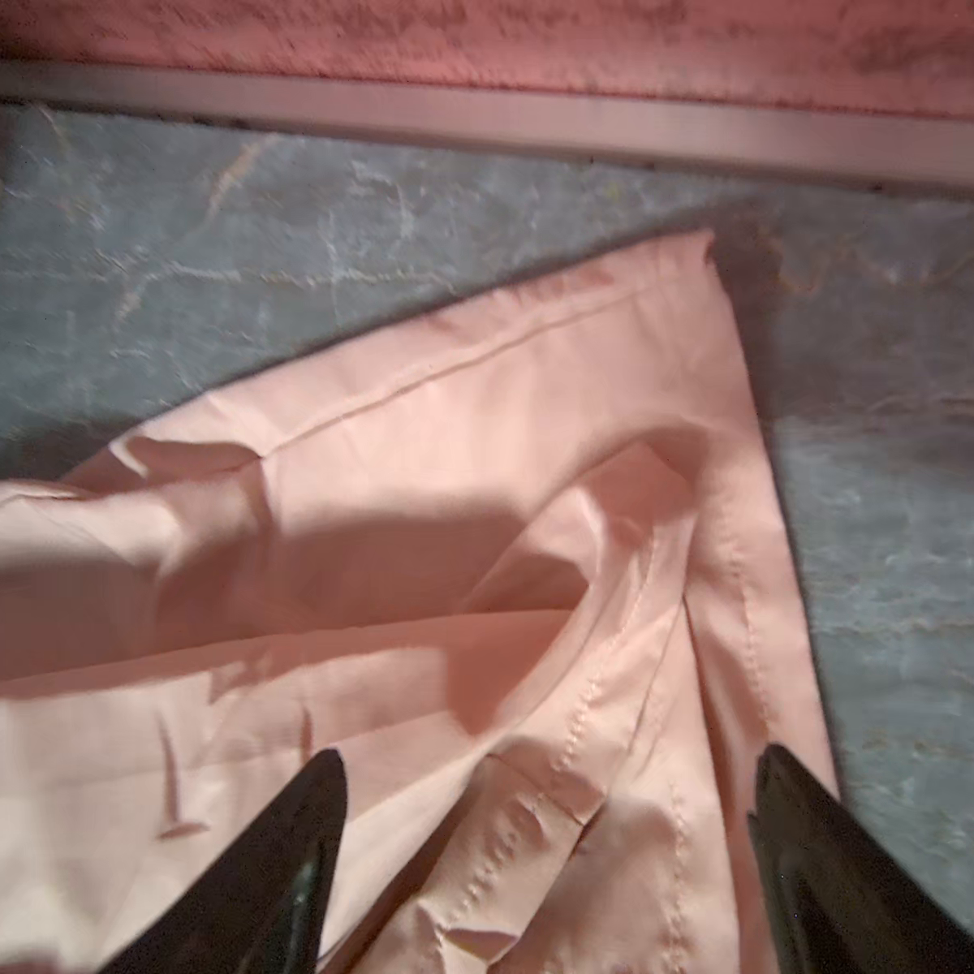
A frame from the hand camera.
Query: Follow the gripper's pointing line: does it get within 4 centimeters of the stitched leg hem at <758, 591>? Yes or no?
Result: no
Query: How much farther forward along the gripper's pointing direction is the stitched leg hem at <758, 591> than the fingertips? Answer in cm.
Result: 7.5
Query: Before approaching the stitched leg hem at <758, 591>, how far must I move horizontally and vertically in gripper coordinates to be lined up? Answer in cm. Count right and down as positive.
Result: 7.0, 2.0
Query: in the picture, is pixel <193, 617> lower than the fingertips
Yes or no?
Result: no
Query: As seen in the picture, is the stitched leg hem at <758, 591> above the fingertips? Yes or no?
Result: yes
